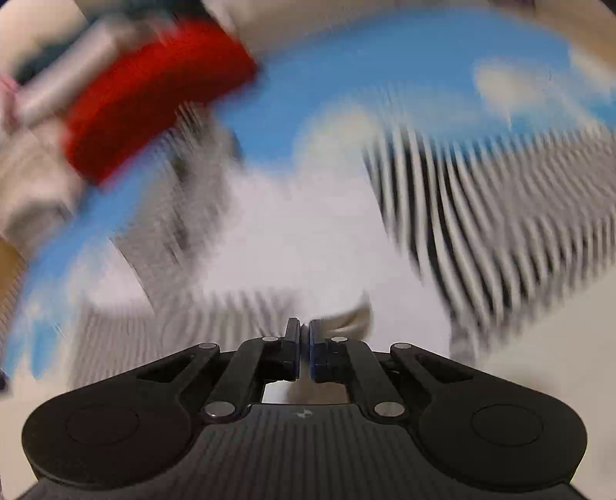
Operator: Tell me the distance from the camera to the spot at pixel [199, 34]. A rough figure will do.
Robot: Approx. 524 mm
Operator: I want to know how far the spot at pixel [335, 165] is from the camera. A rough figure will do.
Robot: Approx. 335 mm
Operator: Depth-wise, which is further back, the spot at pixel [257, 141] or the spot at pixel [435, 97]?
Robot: The spot at pixel [257, 141]
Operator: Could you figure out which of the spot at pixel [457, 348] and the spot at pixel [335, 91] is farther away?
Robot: The spot at pixel [335, 91]
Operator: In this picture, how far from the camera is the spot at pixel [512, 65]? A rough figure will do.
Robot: Approx. 324 mm
